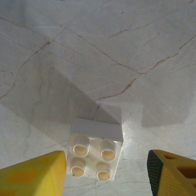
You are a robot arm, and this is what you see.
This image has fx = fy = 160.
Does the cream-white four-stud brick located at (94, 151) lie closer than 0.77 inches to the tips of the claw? yep
